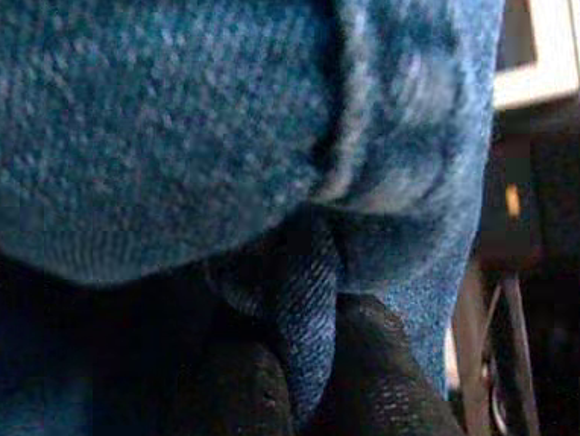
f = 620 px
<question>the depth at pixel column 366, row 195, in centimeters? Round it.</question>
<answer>approx. 6 cm</answer>
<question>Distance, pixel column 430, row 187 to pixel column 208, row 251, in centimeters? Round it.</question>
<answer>approx. 2 cm</answer>
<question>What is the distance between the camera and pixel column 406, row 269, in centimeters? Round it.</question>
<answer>approx. 7 cm</answer>
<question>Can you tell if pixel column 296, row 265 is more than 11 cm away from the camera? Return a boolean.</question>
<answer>false</answer>
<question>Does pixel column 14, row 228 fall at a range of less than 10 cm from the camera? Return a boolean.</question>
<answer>true</answer>
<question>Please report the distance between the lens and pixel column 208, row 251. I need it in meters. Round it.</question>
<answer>approx. 0.06 m</answer>
